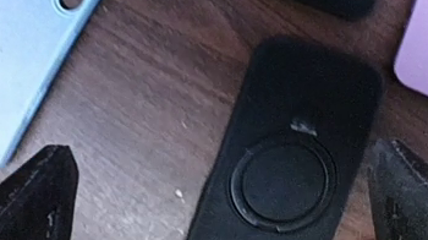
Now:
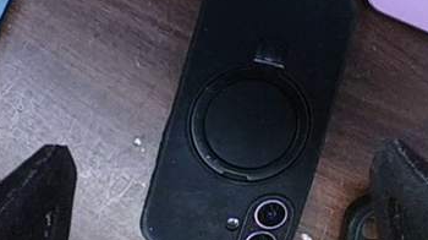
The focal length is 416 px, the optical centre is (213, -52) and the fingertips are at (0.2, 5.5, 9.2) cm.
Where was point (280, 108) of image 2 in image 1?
[311, 170]
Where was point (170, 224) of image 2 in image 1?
out of view
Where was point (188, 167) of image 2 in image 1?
[226, 218]
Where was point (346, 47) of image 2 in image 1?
[373, 118]
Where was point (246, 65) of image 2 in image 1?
[283, 132]
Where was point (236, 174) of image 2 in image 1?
[268, 226]
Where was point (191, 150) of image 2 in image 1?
[229, 203]
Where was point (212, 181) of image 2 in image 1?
[246, 231]
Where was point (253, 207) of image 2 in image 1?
out of view
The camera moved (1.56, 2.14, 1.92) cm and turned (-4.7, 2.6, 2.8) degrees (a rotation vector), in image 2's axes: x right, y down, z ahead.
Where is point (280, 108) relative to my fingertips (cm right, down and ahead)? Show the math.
Match in image 1: (311, 170)
Lens distortion: too large to triangulate
Depth by eye ≈ 18.3 cm
Right of the camera ≈ 3.1 cm
Down from the camera ≈ 7.4 cm
Offset = (right, down, depth) - fingertips = (3.1, 7.4, 18.3) - (0.2, 5.5, 9.2) = (2.9, 1.9, 9.1) cm
Between the fingers? no
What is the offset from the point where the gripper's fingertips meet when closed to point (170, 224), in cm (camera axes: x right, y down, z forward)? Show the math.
Match in image 1: out of view, so can't triangulate
Depth by eye ≈ 17.0 cm
Right of the camera ≈ -2.1 cm
Down from the camera ≈ 13.3 cm
Offset = (right, down, depth) - fingertips = (-2.1, 13.3, 17.0) - (0.2, 5.5, 9.2) = (-2.3, 7.8, 7.8) cm
Between the fingers? no
